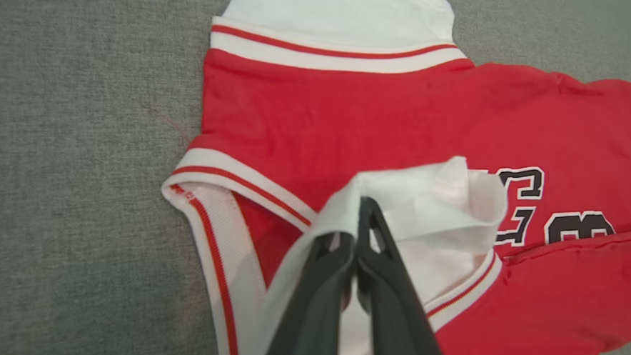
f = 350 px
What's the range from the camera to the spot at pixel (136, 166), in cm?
It's about 14.2 cm away.
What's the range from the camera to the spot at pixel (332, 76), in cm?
It's about 17.3 cm away.
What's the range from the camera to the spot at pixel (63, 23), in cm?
It's about 14.8 cm away.
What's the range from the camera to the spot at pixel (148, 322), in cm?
It's about 13.0 cm away.
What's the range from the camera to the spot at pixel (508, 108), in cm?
It's about 21.1 cm away.
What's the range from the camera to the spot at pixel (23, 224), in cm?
It's about 12.5 cm away.
